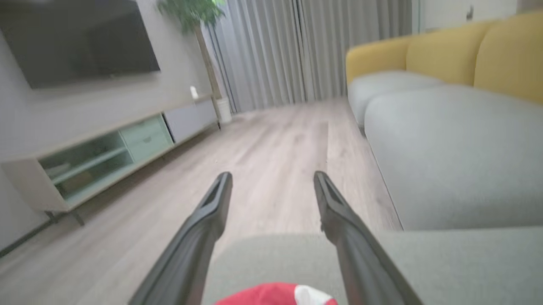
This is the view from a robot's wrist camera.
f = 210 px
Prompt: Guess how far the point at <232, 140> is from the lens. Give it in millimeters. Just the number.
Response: 2312

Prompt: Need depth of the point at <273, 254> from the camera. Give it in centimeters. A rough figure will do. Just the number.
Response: 34

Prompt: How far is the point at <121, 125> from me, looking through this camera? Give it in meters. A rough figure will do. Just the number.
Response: 1.52

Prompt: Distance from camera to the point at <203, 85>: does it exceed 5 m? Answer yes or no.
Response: no

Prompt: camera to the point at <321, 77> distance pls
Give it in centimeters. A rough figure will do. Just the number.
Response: 328

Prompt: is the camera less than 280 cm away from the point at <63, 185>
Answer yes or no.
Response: yes

